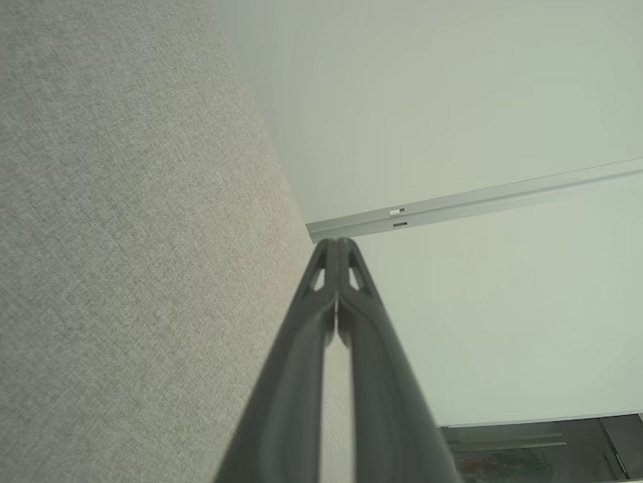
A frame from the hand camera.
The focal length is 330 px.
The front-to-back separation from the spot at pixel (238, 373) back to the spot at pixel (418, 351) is 82cm.
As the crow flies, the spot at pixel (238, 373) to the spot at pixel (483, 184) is 68cm.
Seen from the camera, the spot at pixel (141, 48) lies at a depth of 20cm.
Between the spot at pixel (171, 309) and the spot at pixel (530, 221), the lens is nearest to the spot at pixel (171, 309).
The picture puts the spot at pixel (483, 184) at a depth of 72cm.
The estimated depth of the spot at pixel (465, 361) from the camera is 106cm.
